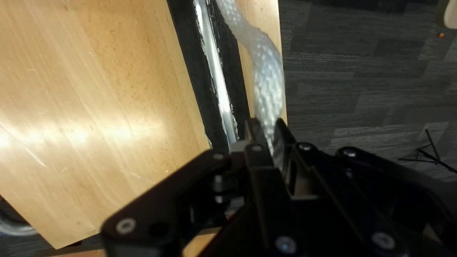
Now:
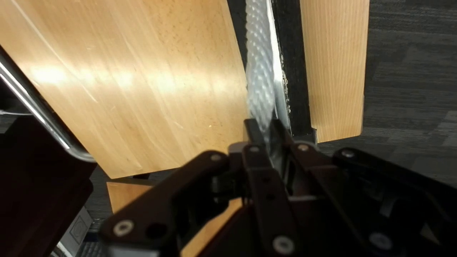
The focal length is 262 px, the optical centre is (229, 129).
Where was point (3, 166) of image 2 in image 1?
out of view
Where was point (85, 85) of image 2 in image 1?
[32, 151]
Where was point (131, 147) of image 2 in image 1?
[83, 208]
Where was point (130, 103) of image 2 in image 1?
[85, 162]
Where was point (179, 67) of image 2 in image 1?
[136, 121]
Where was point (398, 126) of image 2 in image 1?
hidden
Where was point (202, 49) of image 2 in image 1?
[159, 103]
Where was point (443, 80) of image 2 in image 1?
[327, 105]
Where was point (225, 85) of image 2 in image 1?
[180, 132]
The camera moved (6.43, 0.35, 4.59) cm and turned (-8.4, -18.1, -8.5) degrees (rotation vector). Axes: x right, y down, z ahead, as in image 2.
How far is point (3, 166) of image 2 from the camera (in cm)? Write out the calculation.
In image 1: out of view, so can't triangulate
Depth by eye ≈ 90.6 cm
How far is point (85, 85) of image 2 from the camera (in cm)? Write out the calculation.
In image 1: (32, 151)
Lens distortion: small
With the camera's turn undone = (32, 151) rotated by (8.4, 18.1, 8.5) degrees = (141, 93)
Parallax in x = 141 - 85 = 56 px
Pixels from centre = 141 - 229 = -88 px
Depth = (focal length × move right - pixels from centre × move ahead) / parallax = (262 × 6.43 - (-88) × 4.59) / 56 = (1684.66 - (-403.92)) / 56 = 2088.58 / 56 = 37.3 cm
